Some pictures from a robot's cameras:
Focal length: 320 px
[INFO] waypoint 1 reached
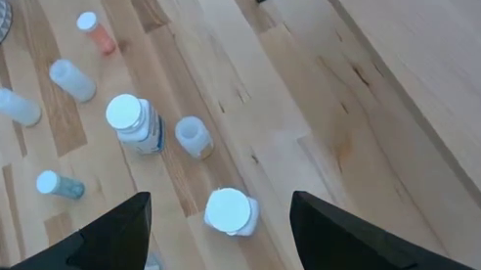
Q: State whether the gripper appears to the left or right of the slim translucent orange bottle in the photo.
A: Right.
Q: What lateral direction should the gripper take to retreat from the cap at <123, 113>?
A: Right.
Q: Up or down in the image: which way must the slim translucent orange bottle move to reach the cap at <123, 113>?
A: Down.
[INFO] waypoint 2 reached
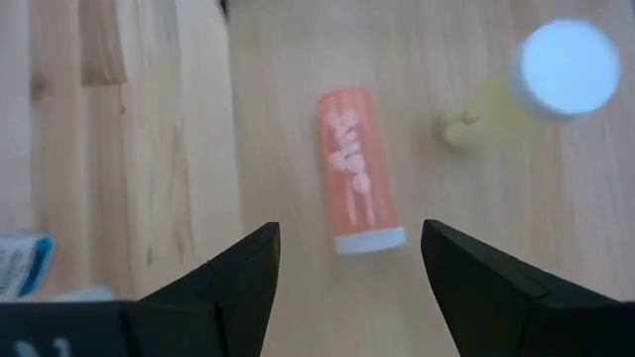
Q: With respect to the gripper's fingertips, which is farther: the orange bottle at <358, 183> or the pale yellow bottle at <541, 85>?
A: The pale yellow bottle.
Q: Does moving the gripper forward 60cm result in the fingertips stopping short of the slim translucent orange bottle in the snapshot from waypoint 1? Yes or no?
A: No.
